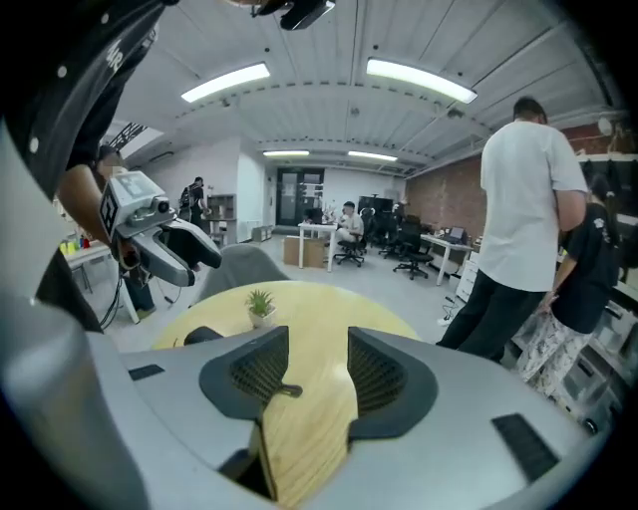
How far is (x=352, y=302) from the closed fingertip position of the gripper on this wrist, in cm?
32.9

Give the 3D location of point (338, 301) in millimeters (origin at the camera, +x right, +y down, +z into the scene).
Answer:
(58, 138, 408)

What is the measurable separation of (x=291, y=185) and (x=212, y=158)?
8.538ft

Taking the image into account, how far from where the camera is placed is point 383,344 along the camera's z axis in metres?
0.076

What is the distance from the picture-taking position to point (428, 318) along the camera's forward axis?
1311 mm

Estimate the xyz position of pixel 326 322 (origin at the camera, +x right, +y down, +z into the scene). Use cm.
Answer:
(2.1, 16.3, 33.2)

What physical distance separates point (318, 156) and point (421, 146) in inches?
120.77

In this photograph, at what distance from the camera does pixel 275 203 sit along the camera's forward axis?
504.7 centimetres

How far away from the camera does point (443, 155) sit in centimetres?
262.1

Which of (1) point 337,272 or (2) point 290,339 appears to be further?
(1) point 337,272

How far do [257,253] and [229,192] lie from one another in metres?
3.303

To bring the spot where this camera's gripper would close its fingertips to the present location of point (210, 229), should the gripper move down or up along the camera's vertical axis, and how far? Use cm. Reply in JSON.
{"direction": "up", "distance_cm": 61.4}

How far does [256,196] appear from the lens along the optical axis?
4190mm

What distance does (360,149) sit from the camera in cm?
367.5

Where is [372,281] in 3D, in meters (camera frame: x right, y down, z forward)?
(0.789, 0.418, 2.073)

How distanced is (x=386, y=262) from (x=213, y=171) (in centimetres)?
447.8

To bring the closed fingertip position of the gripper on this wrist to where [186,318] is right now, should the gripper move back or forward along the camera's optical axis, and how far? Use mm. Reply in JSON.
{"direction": "forward", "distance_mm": 180}

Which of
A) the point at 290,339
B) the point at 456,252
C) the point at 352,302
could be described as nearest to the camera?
the point at 290,339

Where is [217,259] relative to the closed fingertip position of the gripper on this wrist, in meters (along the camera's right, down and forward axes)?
(-0.144, -0.042, 0.096)

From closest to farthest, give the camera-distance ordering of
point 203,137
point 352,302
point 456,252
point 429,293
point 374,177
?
point 352,302 < point 429,293 < point 456,252 < point 203,137 < point 374,177

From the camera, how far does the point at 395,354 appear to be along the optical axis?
2.63 inches

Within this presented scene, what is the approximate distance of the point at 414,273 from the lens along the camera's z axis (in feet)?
7.657

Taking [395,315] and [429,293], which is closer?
[395,315]

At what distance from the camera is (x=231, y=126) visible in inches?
104.43

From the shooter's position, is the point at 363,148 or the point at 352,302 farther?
the point at 363,148

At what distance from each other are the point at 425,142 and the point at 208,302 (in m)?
4.880

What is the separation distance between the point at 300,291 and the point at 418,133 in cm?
422.8
